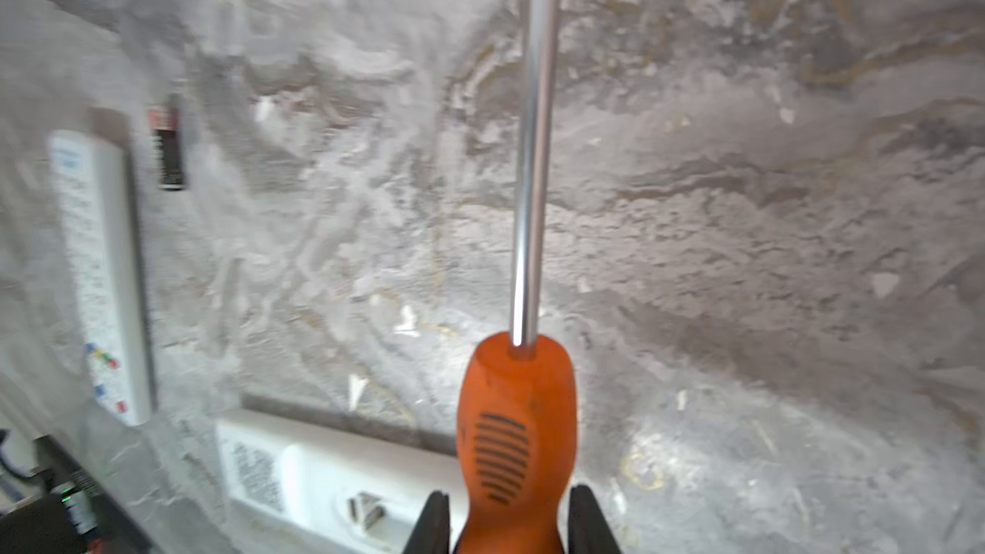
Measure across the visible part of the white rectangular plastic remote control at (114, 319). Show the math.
Actual size ≈ 18.2 cm
Edges: (83, 134), (133, 425)
Size in pixels = √((133 − 83)² + (425 − 134)²) = 295 px
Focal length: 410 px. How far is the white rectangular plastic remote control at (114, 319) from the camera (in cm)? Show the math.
Distance = focal length × actual size / size in pixels = 410 × 18.2 / 295 = 25.3 cm
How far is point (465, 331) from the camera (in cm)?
16.2
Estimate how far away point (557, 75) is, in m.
0.130
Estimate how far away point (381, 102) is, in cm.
16.1
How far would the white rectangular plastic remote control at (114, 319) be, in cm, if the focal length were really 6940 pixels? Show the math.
Distance = focal length × actual size / size in pixels = 6940 × 18.2 / 295 = 428.2 cm
